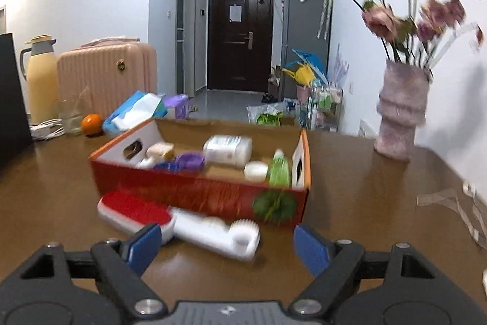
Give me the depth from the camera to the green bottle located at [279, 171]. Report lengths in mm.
I'd say 459 millimetres.
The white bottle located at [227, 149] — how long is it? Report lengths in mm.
91 millimetres, roughly.
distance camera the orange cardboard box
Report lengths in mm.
355 millimetres.
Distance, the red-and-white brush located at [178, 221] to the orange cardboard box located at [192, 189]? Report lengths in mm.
I'd say 49 millimetres.
